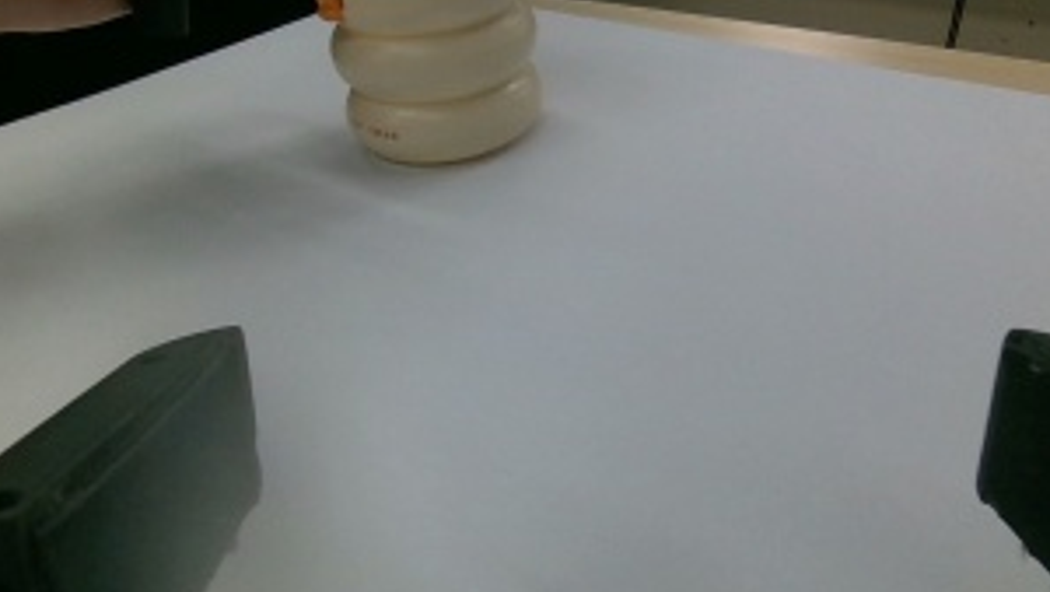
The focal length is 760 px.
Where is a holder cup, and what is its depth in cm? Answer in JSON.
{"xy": [428, 43], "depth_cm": 34.2}
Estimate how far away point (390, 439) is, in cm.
23.4
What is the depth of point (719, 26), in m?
0.572
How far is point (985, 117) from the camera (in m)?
0.363
